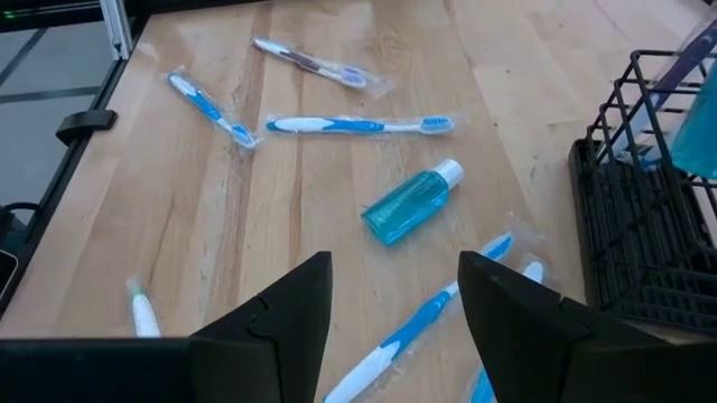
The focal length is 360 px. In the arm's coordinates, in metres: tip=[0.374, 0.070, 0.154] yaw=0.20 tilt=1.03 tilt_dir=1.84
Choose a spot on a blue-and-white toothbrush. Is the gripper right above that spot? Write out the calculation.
Blue-and-white toothbrush: pixel (429, 124)
Spot straight below the gripper: (406, 378)
Gap right in the image: about 0.038 m
Gap up in the image: about 0.210 m
Image right, in the arm's axes = (cos(yaw), sin(yaw)) = (cos(0.20), sin(0.20)) = (0.980, 0.199)
Image up, in the arm's axes = (-sin(yaw), cos(yaw)) = (-0.199, 0.980)
Move = gap right * image right + gap up * image up = 0.038 * (0.980, 0.199) + 0.210 * (-0.199, 0.980) = (-0.005, 0.213) m
Goal = tip + move = (0.374, 0.070) + (-0.005, 0.213) = (0.369, 0.283) m
Distance to move = sqrt((-0.005)^2 + 0.213^2) = 0.213 m
Lined up (within 0.02 m)? 0.213 >= 0.02, so no
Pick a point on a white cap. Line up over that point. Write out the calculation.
White cap: pixel (449, 168)
Spot straight below the gripper: (406, 378)
Gap right in the image: about 0.048 m
Gap up in the image: about 0.150 m
Image right, in the arm's axes = (cos(yaw), sin(yaw)) = (cos(0.20), sin(0.20)) = (0.980, 0.199)
Image up, in the arm's axes = (-sin(yaw), cos(yaw)) = (-0.199, 0.980)
Move = gap right * image right + gap up * image up = 0.048 * (0.980, 0.199) + 0.150 * (-0.199, 0.980) = (0.017, 0.157) m
Goal = tip + move = (0.374, 0.070) + (0.017, 0.157) = (0.391, 0.227) m
Distance to move = sqrt(0.017^2 + 0.157^2) = 0.158 m
Lined up already (within 0.02 m)? 0.158 >= 0.02, so no
